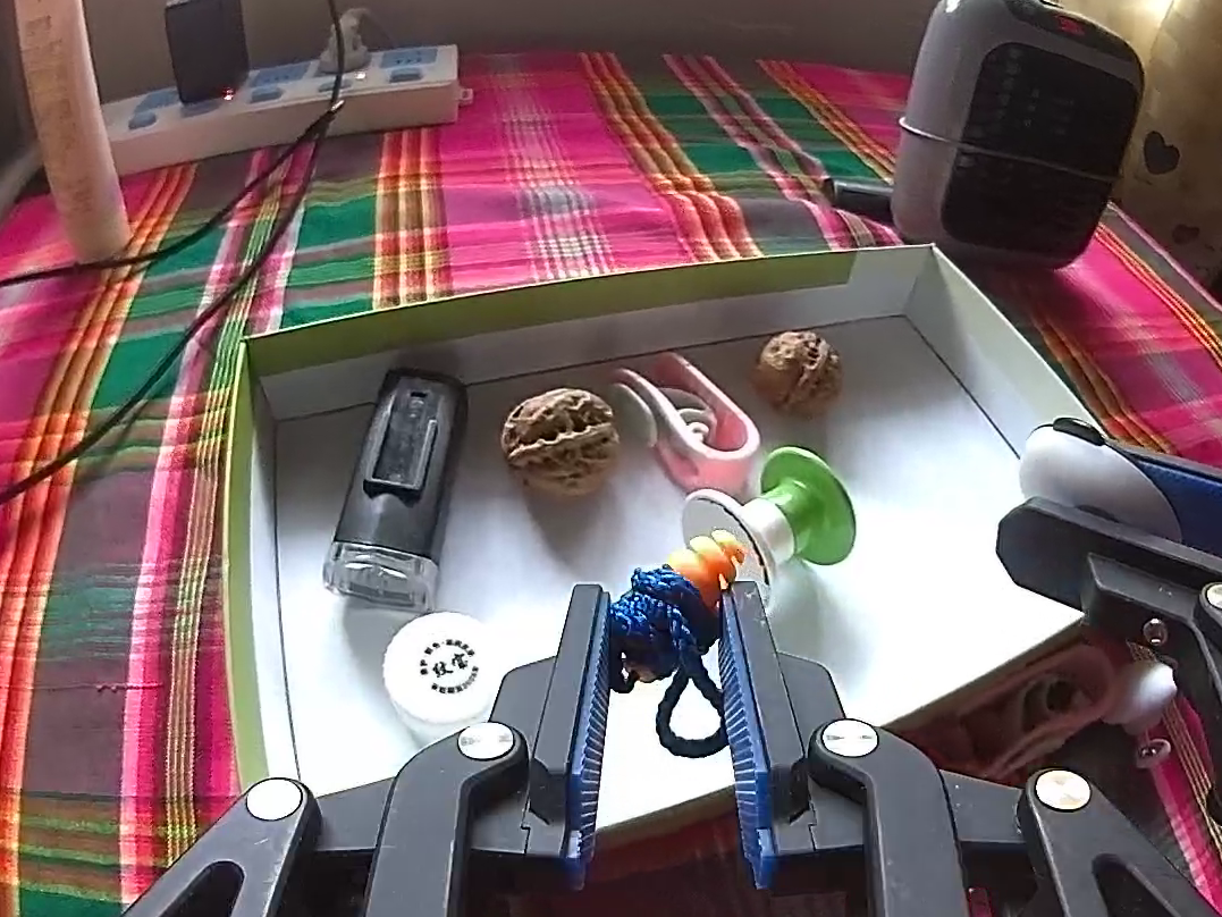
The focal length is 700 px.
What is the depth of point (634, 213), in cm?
29.1
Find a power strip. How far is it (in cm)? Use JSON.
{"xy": [407, 87], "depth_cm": 32.6}
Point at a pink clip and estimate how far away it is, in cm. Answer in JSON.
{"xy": [697, 430], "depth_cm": 19.2}
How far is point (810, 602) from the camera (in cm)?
17.7
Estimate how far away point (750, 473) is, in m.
0.191
